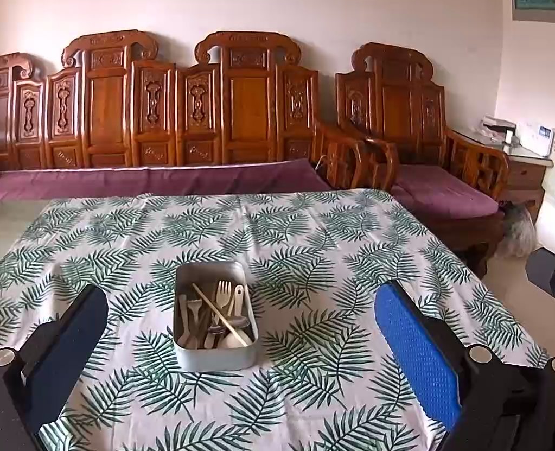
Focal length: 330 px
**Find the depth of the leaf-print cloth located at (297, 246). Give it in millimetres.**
772 millimetres.

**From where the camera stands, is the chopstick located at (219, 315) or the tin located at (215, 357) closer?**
The tin.

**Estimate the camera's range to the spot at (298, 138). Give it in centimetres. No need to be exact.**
161 centimetres.

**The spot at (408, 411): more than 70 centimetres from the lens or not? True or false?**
False.

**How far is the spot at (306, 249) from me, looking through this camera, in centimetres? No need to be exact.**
76 centimetres.

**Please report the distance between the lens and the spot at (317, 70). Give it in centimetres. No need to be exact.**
155 centimetres.

